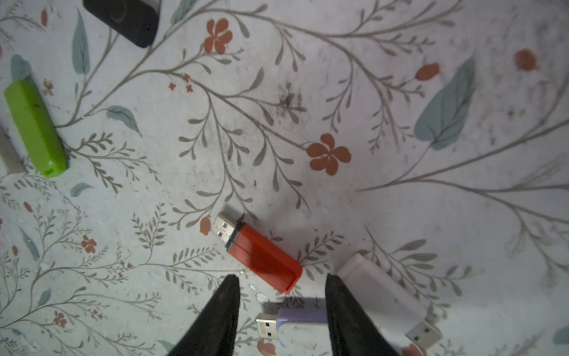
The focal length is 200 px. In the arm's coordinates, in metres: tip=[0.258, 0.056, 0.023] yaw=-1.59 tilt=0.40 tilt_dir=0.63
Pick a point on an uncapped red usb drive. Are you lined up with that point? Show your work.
Uncapped red usb drive: at (261, 256)
Spot straight below the gripper: (286, 278)
Offset right in the image ≈ -0.013 m
Offset up in the image ≈ 0.010 m
Image right, in the arm's axes = (cos(yaw), sin(yaw)) = (cos(-1.59), sin(-1.59)) = (-0.019, -1.000)
Image up, in the arm's axes = (-sin(yaw), cos(yaw)) = (1.000, -0.019)
Move = offset right * image right + offset up * image up = -0.013 * (-0.019, -1.000) + 0.010 * (1.000, -0.019) = (0.010, 0.013) m
Target = tip + move = (0.258, 0.056) + (0.010, 0.013) = (0.268, 0.069) m
Distance to move = sqrt(0.010^2 + 0.013^2) = 0.016 m
Lined up (within 0.02 m)? 0.016 < 0.02, so yes
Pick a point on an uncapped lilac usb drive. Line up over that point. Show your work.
Uncapped lilac usb drive: at (297, 316)
Spot straight below the gripper: (286, 278)
Offset right in the image ≈ 0.005 m
Offset up in the image ≈ -0.021 m
Image right, in the arm's axes = (cos(yaw), sin(yaw)) = (cos(-1.59), sin(-1.59)) = (-0.019, -1.000)
Image up, in the arm's axes = (-sin(yaw), cos(yaw)) = (1.000, -0.019)
Move = offset right * image right + offset up * image up = 0.005 * (-0.019, -1.000) + (-0.021) * (1.000, -0.019) = (-0.021, -0.005) m
Target = tip + move = (0.258, 0.056) + (-0.021, -0.005) = (0.237, 0.051) m
Distance to move = sqrt((-0.021)^2 + (-0.005)^2) = 0.022 m
Lined up already (within 0.02 m)? 0.022 >= 0.02, so no
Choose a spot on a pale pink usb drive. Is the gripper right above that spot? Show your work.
Pale pink usb drive: at (384, 292)
Spot straight below the gripper: (286, 278)
Offset right in the image ≈ 0.046 m
Offset up in the image ≈ 0.002 m
Image right, in the arm's axes = (cos(yaw), sin(yaw)) = (cos(-1.59), sin(-1.59)) = (-0.019, -1.000)
Image up, in the arm's axes = (-sin(yaw), cos(yaw)) = (1.000, -0.019)
Move = offset right * image right + offset up * image up = 0.046 * (-0.019, -1.000) + 0.002 * (1.000, -0.019) = (0.001, -0.046) m
Target = tip + move = (0.258, 0.056) + (0.001, -0.046) = (0.259, 0.010) m
Distance to move = sqrt(0.001^2 + (-0.046)^2) = 0.046 m
Lined up (within 0.02 m)? 0.046 >= 0.02, so no
